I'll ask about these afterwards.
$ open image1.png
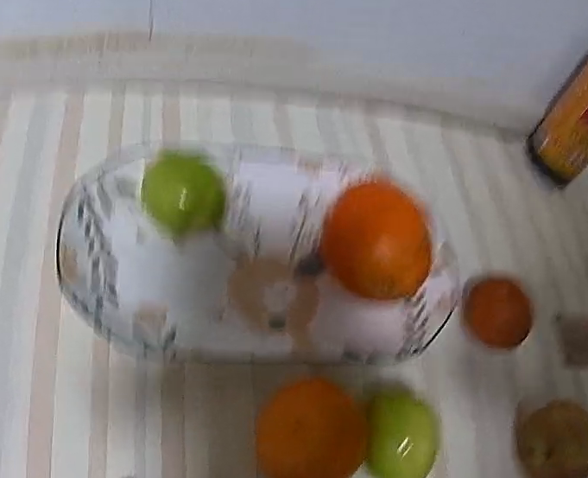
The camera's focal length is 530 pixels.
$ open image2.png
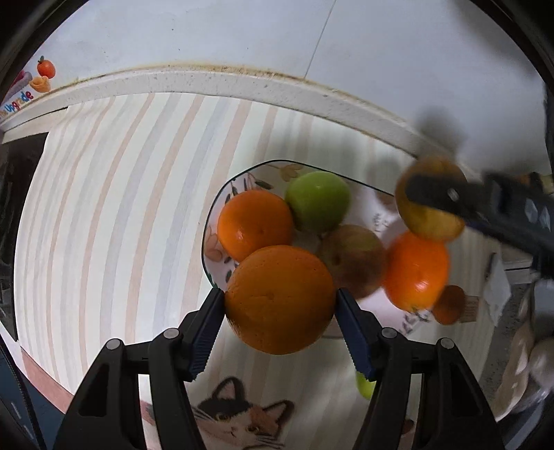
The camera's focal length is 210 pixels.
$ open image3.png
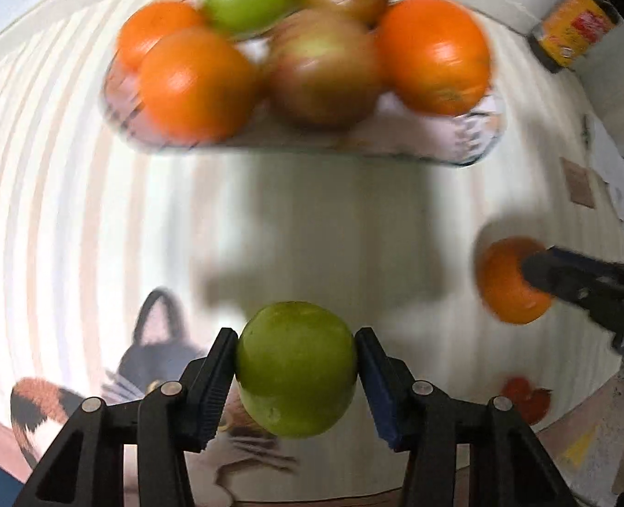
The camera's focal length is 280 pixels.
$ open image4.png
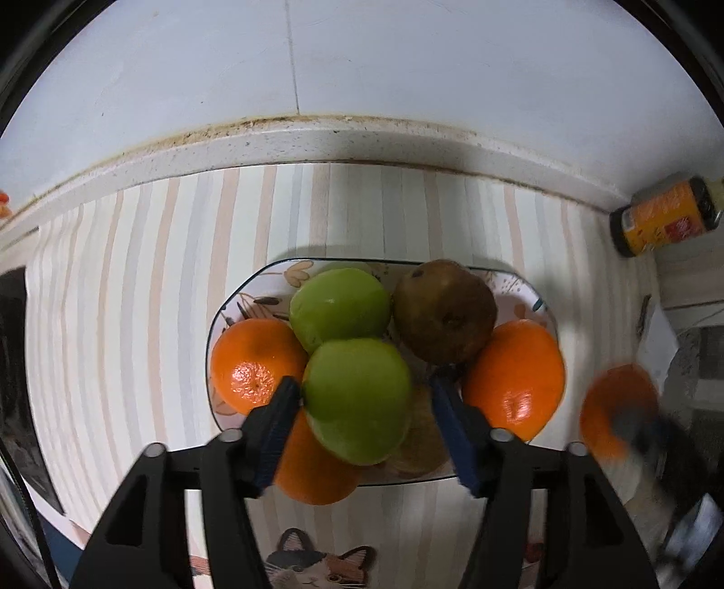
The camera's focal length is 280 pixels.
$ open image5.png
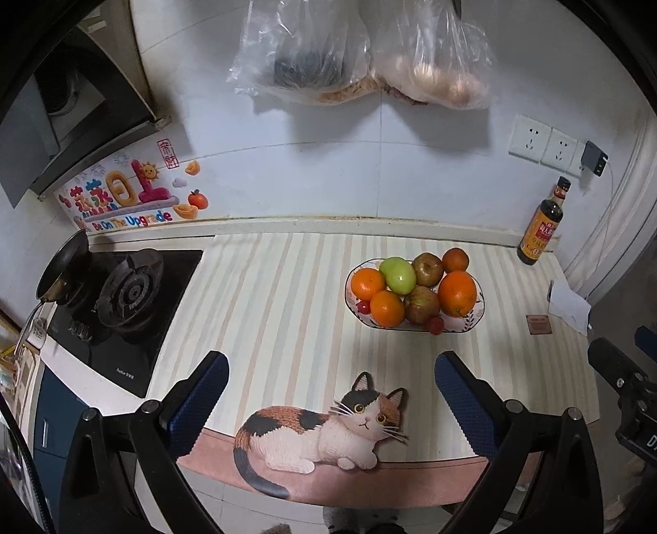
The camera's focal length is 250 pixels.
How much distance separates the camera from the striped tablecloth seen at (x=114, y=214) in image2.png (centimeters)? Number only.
18.5
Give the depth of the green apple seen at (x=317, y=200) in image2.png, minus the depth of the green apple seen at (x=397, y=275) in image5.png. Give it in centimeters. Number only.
-23.4
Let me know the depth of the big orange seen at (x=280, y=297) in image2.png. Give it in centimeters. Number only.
9.4
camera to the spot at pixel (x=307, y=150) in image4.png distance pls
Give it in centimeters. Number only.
19.8
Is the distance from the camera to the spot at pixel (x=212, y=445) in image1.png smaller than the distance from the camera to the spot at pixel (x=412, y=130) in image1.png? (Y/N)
Y
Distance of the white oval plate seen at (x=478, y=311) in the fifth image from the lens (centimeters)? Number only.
41.5
